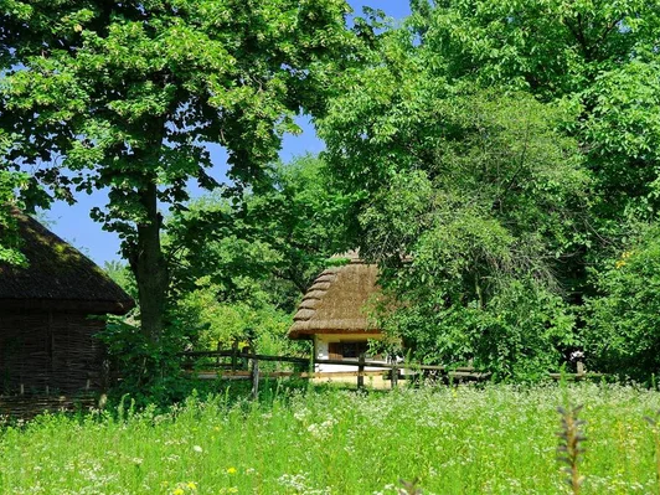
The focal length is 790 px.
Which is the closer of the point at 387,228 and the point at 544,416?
the point at 544,416

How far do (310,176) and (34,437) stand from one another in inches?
1327

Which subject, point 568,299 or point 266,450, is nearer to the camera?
point 266,450

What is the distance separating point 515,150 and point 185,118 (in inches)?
321

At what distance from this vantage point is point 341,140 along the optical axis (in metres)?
21.0

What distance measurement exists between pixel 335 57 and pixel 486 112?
14.7ft

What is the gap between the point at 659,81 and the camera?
70.4 ft

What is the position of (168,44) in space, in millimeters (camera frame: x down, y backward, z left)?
(-3716, -14455, 2956)

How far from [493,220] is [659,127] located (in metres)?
5.41

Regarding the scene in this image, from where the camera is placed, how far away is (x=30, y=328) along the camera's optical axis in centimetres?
2113

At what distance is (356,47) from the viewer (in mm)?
17915

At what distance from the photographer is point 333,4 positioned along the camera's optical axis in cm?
1694

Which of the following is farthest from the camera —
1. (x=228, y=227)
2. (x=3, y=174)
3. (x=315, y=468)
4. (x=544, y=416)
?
(x=228, y=227)

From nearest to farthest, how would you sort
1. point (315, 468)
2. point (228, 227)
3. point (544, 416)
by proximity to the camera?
point (315, 468)
point (544, 416)
point (228, 227)

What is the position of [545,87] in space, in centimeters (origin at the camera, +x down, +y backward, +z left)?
(-489, -2399, -658)

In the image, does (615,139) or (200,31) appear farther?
(615,139)

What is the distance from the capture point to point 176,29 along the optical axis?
14491 mm

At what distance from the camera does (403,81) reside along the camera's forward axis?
1961 centimetres

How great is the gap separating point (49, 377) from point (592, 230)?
1528 centimetres

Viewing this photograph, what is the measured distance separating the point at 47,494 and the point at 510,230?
15.6 meters

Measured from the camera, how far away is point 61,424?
11.6m

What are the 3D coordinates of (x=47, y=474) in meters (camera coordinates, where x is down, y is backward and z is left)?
(2.08, -7.26, 2.58)

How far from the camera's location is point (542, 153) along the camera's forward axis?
1970 centimetres
